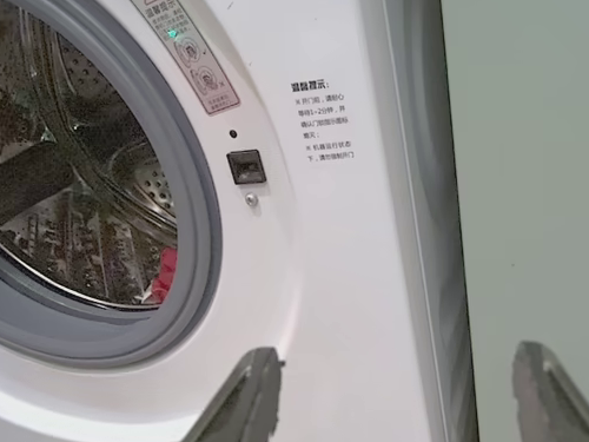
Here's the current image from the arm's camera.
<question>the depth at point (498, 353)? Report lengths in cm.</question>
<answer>38.4 cm</answer>
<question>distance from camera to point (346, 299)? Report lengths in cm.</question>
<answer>39.6 cm</answer>
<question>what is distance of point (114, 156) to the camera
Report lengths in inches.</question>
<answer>31.7 in</answer>
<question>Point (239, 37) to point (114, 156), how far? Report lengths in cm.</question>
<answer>51.2 cm</answer>
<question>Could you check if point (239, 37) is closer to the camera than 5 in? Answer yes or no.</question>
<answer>no</answer>
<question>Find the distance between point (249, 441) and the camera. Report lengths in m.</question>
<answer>0.082 m</answer>
